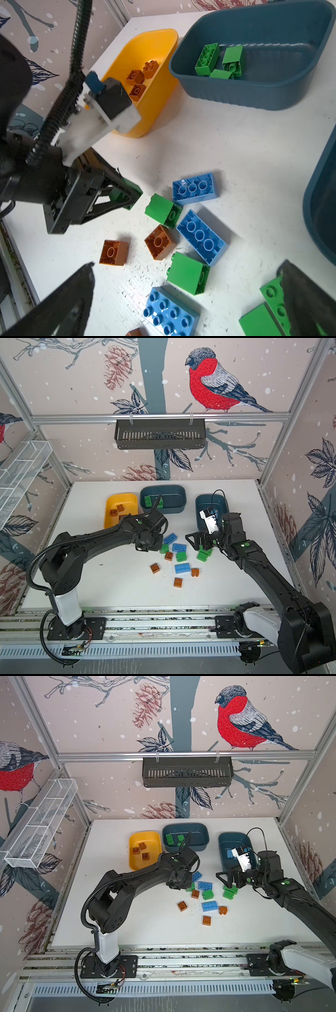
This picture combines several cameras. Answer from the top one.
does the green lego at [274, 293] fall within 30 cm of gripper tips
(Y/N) Y
